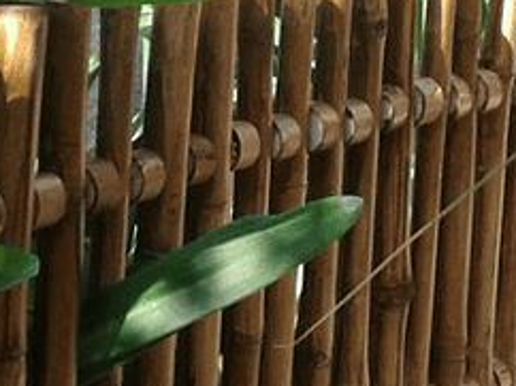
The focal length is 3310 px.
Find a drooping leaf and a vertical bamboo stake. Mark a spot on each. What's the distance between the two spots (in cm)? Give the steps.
Drooping leaf: at (203, 280), depth: about 256.5 cm
Vertical bamboo stake: at (203, 346), depth: about 274.4 cm
Offset across the image: about 6.3 cm
Depth offset = 274.4 - 256.5 = 17.9 cm
Total distance = sqrt(offset across the image^2 + depth offset^2) = sqrt(6.3^2 + 17.9^2) = 19.0 cm
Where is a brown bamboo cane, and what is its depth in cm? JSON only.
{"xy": [154, 370], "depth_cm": 268.6}
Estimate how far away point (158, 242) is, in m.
2.69
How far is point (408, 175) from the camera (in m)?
3.04
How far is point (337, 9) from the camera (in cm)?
288.4
